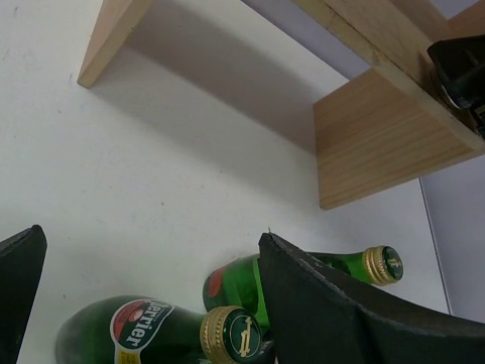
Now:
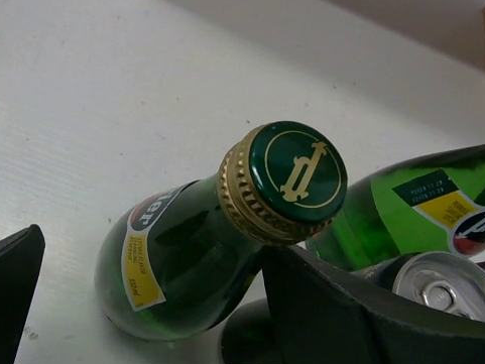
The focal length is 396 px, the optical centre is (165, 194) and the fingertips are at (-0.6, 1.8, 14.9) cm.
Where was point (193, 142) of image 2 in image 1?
[124, 225]
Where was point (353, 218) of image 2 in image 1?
[240, 282]
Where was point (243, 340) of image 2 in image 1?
out of view
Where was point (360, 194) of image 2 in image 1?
[244, 270]
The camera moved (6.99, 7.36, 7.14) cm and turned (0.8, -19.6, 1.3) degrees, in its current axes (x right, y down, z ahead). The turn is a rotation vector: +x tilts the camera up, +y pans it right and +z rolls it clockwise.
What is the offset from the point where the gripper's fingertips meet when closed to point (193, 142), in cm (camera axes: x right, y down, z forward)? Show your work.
Same point in image 1: (124, 225)
Lens distortion: small
Without the rotation = (124, 225) rotated by (-0.8, 19.6, -1.3) degrees = (262, 231)
Shift in y = 231 − 142 = 89 px
Pixels from centre = 231 − 194 = 37 px
Depth = (focal length × move down − pixels from centre × move ahead) / shift = (396 × 7.36 − 37 × 7.14) / 89 = (2914.56 − 264.18) / 89 = 2650.38 / 89 = 29.8 cm
Right of the camera = (x − centre x) × depth / focal length = (193 − 165) × 29.8 / 396 = 2.1 cm
Down from the camera = (y − centre y) × depth / focal length = (142 − 194) × 29.8 / 396 = -3.9 cm
From the fingertips = (right, down, depth) − fingertips = (2.1, -3.9, 29.8) − (-0.6, 1.8, 14.9) = (2.7, -5.7, 14.9) cm
Is that point where the fingertips would close? no
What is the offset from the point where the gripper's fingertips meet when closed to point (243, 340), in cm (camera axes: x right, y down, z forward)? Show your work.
Same point in image 1: out of view, so can't triangulate
Estimated depth ≈ 22.0 cm
Right of the camera = (x − centre x) × depth / focal length = (243 − 165) × 22.0 / 396 = 4.3 cm
Down from the camera = (y − centre y) × depth / focal length = (340 − 194) × 22.0 / 396 = 8.1 cm
From the fingertips = (right, down, depth) − fingertips = (4.3, 8.1, 22.0) − (-0.6, 1.8, 14.9) = (4.9, 6.3, 7.1) cm
Is that point where the fingertips would close? no
